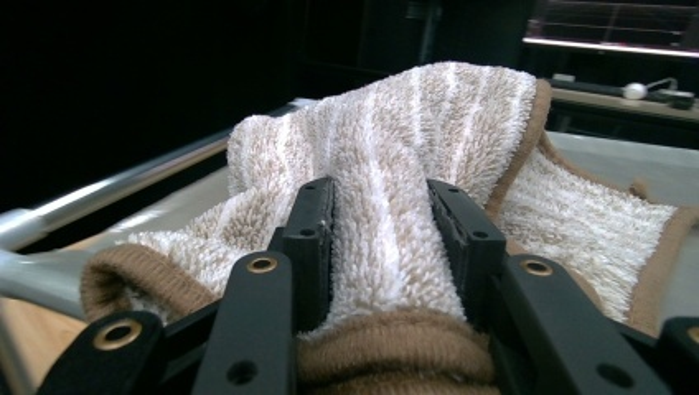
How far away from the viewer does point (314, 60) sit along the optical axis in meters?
1.464

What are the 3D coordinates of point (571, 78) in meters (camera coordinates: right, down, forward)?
(0.877, -0.471, 1.402)

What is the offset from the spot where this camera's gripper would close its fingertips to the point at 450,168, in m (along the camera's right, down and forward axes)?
(0.030, -0.018, 0.024)

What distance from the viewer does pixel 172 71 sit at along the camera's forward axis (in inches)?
46.75

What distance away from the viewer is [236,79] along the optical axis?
1.407 metres

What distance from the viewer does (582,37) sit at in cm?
129.5

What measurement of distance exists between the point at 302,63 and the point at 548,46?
95.6cm

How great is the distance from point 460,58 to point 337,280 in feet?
6.327

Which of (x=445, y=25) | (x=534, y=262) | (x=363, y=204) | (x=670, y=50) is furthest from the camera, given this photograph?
(x=445, y=25)

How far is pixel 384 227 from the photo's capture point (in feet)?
0.285

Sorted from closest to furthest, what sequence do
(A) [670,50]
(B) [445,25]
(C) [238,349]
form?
(C) [238,349]
(A) [670,50]
(B) [445,25]

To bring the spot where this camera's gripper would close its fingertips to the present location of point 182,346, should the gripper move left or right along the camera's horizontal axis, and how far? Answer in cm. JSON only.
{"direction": "left", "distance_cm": 3.9}

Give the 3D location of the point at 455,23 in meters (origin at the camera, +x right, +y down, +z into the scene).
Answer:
(0.548, -0.892, 1.828)

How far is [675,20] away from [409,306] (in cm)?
166.1

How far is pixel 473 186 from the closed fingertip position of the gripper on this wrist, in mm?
45

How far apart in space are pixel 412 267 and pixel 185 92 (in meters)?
1.374

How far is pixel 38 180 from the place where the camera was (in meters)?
0.959

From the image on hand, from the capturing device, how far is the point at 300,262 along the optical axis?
2.96 inches

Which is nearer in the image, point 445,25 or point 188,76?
point 188,76

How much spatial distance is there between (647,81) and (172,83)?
170.4 centimetres

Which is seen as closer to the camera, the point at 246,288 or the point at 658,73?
the point at 246,288

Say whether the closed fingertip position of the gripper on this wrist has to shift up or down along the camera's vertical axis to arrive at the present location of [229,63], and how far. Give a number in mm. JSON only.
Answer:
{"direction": "up", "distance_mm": 516}

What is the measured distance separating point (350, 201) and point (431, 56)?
2.030 metres

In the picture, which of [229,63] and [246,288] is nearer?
[246,288]

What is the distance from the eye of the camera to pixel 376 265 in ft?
0.261

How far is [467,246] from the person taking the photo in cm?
7.6

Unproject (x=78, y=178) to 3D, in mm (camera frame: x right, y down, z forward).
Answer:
(-795, -55, 1045)
